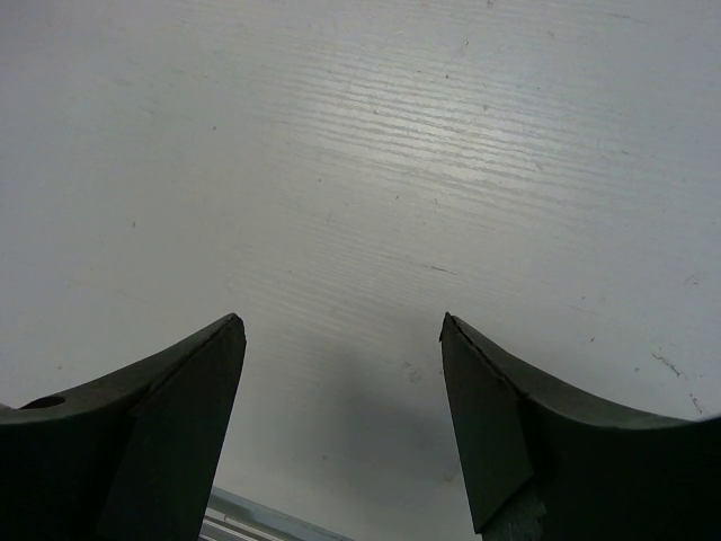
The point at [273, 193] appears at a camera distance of 23.2 centimeters.
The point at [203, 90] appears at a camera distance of 23.4 centimeters.
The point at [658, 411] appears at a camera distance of 20.7 centimeters.
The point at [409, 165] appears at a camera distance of 21.8 centimeters.
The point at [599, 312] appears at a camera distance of 20.8 centimeters.
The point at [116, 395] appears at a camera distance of 8.0 centimeters.
